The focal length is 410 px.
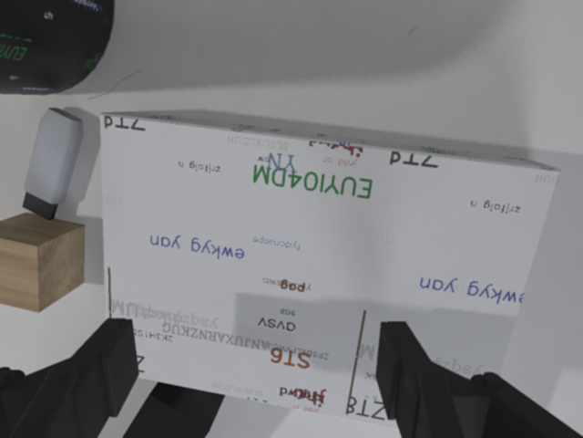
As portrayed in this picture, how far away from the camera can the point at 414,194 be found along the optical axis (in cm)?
13.8

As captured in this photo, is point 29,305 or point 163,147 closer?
point 163,147

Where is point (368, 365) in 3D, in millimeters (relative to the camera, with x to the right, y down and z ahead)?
(30, 56, 158)

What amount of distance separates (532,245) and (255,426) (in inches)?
6.00

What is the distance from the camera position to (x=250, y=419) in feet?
0.668

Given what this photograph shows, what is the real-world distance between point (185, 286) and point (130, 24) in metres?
0.105

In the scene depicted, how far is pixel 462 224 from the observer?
0.138m

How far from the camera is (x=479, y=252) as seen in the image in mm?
140

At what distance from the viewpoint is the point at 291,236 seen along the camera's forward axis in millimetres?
148

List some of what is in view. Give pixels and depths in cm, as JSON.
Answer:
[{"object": "box", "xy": [310, 255], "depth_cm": 14.9}, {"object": "plug", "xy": [52, 161], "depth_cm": 17.2}, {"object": "block", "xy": [39, 260], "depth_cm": 16.2}]

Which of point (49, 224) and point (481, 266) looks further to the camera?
point (49, 224)

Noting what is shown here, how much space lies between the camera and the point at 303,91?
0.157 m

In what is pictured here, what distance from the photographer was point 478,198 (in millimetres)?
135

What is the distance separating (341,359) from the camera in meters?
0.159

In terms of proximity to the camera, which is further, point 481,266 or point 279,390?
point 279,390

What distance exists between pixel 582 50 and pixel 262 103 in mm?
114

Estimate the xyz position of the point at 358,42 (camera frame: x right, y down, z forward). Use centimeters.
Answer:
(2.5, -6.5, 15.0)

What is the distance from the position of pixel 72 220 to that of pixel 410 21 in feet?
0.542
